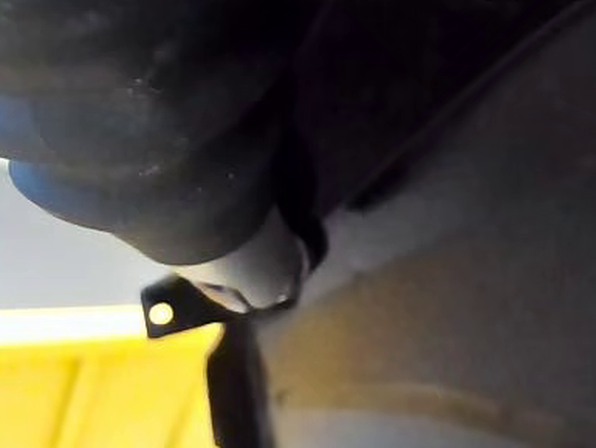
Which sits further from the lens, the surface at [511, 406] or the surface at [268, 340]?
Options: the surface at [268, 340] | the surface at [511, 406]
=> the surface at [268, 340]
how far away is the surface at [448, 67] from the camera in this shot
Options: 2in | 3in
=> 3in
The surface at [319, 425] and the surface at [517, 267]: which one is nearer to the camera?
Options: the surface at [517, 267] | the surface at [319, 425]
=> the surface at [517, 267]
Quick one: depth of the surface at [418, 216]?
Options: 4in | 3in
=> 4in
